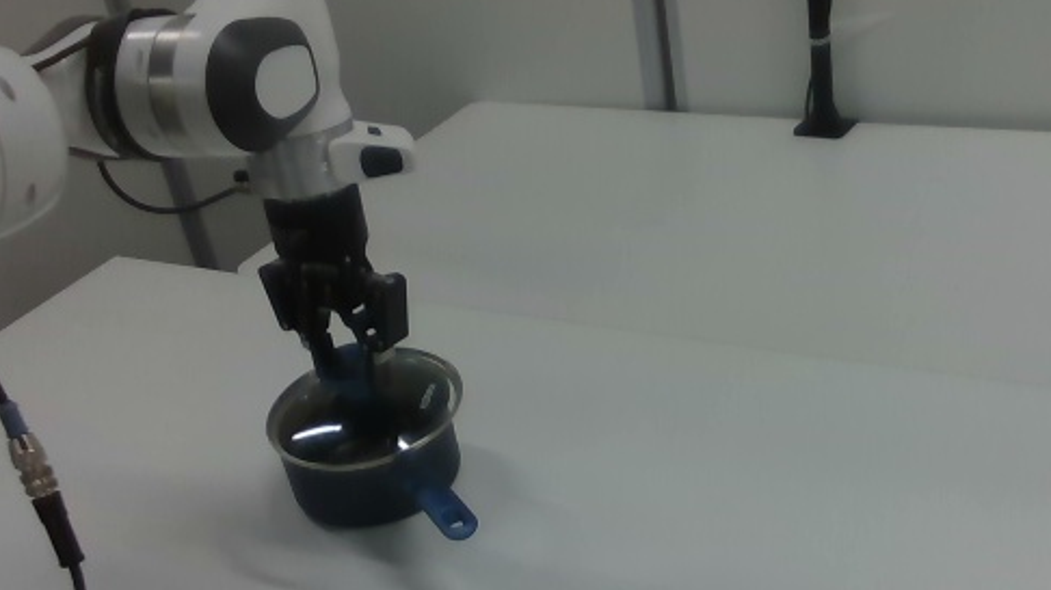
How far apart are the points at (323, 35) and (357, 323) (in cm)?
22.9
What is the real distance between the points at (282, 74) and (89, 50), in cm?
13.1
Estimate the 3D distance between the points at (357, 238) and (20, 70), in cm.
36.7
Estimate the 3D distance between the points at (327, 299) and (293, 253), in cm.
5.7
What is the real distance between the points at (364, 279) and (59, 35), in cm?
28.0
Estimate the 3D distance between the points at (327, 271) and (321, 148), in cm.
11.2
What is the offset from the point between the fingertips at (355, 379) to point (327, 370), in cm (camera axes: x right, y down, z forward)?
-2.7, -0.8, 1.1
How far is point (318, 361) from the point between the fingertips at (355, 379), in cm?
3.5
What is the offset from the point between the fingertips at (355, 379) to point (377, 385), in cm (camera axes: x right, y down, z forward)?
2.4, 0.6, -2.6
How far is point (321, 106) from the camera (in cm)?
98.9
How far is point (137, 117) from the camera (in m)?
0.90
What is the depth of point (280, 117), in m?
0.91
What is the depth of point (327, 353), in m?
1.14
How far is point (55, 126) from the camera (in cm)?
71.0
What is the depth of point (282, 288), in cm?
111.1
